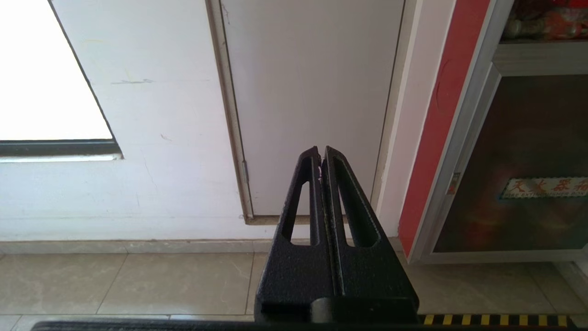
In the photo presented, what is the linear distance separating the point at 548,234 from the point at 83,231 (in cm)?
184.1

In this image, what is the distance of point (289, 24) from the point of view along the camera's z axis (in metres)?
0.83

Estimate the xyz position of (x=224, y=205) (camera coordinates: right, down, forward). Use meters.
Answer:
(-0.266, 0.145, 1.223)

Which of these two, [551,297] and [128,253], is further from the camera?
[128,253]

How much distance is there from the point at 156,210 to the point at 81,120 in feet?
1.42

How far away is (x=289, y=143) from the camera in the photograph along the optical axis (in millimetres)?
1070

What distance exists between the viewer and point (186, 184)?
3.807 feet

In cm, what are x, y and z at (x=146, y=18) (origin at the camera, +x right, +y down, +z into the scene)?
(-38.3, -40.4, 80.4)

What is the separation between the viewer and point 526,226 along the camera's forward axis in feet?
3.30

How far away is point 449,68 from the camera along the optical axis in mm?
797

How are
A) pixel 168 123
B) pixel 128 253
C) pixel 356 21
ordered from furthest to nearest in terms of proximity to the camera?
pixel 128 253 → pixel 168 123 → pixel 356 21

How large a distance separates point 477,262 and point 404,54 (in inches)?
32.58

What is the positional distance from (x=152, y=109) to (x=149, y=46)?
20.0 centimetres

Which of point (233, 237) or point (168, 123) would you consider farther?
point (233, 237)

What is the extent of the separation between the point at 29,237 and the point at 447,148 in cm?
175.2

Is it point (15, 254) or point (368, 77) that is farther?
point (15, 254)

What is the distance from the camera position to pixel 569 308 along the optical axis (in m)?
1.11

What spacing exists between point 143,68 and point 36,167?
2.096 ft

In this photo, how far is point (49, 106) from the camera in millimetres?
1064

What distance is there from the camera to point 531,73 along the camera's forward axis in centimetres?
69.3

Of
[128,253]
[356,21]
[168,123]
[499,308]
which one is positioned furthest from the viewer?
[128,253]

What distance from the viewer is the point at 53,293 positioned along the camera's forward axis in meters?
1.26

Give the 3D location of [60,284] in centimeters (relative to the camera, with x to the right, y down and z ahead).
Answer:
(-97.7, 48.9, 128.5)
